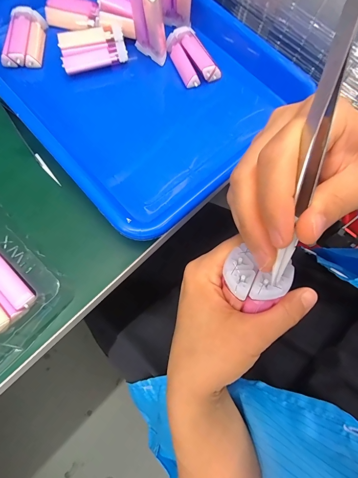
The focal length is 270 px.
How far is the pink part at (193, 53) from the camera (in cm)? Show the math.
Edge pixels: (179, 27), (208, 82)
Actual span ≈ 6.9 cm
Span in the image = √((208 - 179)² + (82 - 27)²) = 62 px
Distance from the camera = focal length × actual span / span in the image = 270 × 6.9 / 62 = 30.0 cm
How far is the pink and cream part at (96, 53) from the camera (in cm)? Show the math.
Edge pixels: (60, 57), (124, 43)
Actual span ≈ 7.1 cm
Span in the image = √((124 - 60)² + (57 - 43)²) = 66 px
Distance from the camera = focal length × actual span / span in the image = 270 × 7.1 / 66 = 29.0 cm
